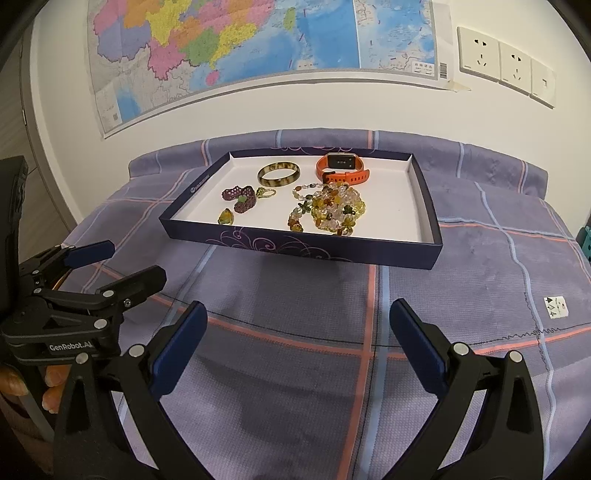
Prompt: I'm trying to tell which is farther from the camera, the surface at column 352, row 381 or the surface at column 279, row 184.
Response: surface at column 279, row 184

Prompt: Who is nearer to the camera, the surface at column 367, row 420 or the surface at column 336, row 152?
Response: surface at column 367, row 420

Prompt: Distance between the surface at column 319, row 272 and the surface at column 428, row 241 please
Answer in cm. Digits only.
Response: 10.8

Prompt: Say the depth of the surface at column 428, row 241. Answer in cm. Digits only.
Response: 19.0

Prompt: camera to the surface at column 319, row 272 distance pls
Answer in cm. Digits only.
Response: 19.4

Prompt: From this vantage point, how far off is the surface at column 171, row 146? Answer in cm. Digits only.
Response: 47.6

Prompt: Can you measure the surface at column 336, row 152 to the surface at column 367, row 420? Answer in cm. Digits only.
Response: 31.5

